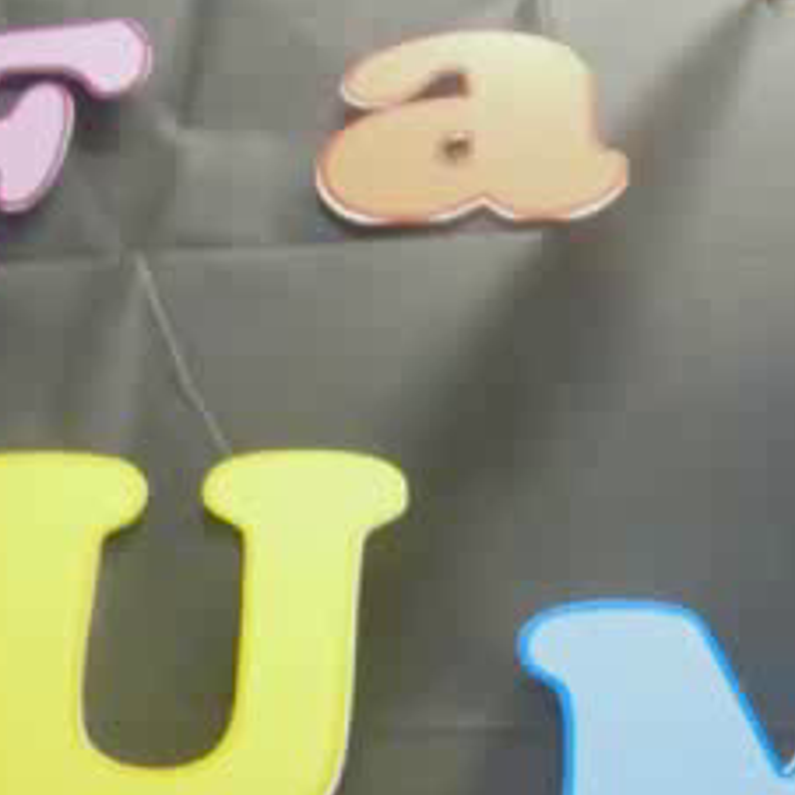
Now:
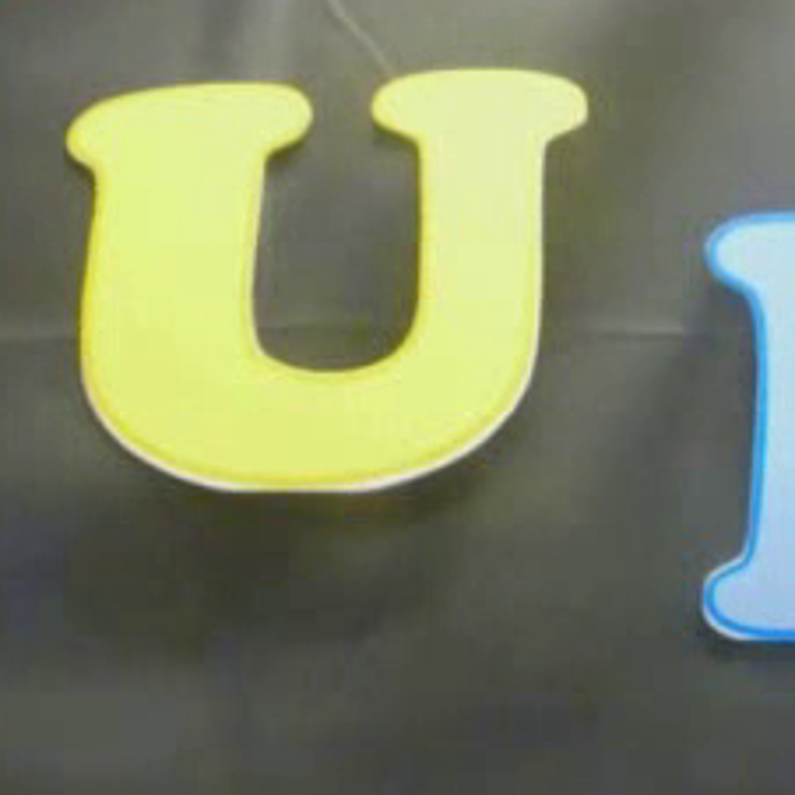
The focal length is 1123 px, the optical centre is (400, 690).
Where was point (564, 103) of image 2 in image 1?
[385, 491]
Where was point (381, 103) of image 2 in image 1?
[212, 486]
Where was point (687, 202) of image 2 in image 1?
[505, 589]
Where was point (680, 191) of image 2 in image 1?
[499, 577]
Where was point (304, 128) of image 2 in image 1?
[139, 508]
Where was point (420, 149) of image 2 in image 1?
[245, 539]
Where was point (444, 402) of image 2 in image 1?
out of view
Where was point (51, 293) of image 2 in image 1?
out of view
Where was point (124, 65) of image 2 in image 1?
out of view
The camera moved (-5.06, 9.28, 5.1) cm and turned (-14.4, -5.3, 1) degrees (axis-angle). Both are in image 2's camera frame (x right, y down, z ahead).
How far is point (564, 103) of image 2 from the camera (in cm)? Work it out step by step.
Same point in image 1: (385, 491)
Lens distortion: too large to triangulate
Depth ≈ 64.1 cm
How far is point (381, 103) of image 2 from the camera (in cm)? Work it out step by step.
Same point in image 1: (212, 486)
Lens distortion: too large to triangulate
Depth ≈ 65.2 cm
